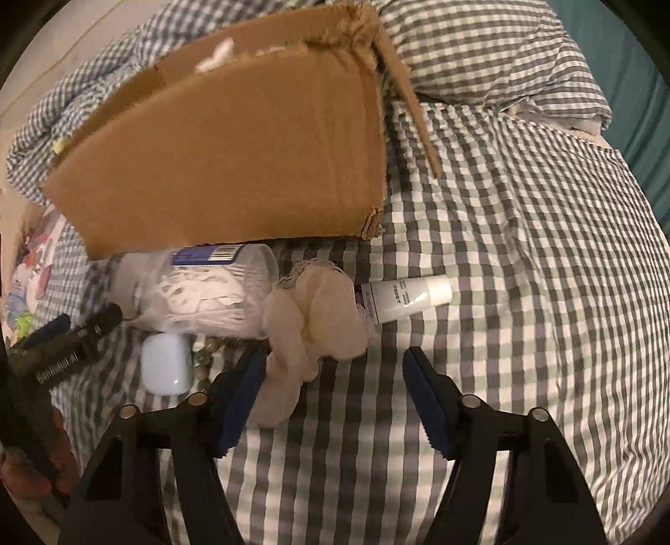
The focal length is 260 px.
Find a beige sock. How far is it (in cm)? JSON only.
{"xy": [314, 310], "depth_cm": 13.8}
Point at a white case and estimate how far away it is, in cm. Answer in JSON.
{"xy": [166, 365], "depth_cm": 14.9}
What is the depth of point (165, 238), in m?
0.15
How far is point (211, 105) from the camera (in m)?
0.08
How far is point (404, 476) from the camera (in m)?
0.11
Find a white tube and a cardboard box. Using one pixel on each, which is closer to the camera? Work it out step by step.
White tube: pixel (411, 296), depth: about 15.2 cm
Cardboard box: pixel (235, 147), depth: about 9.4 cm
Compare the depths: 9.4 < 15.2
Answer: cardboard box
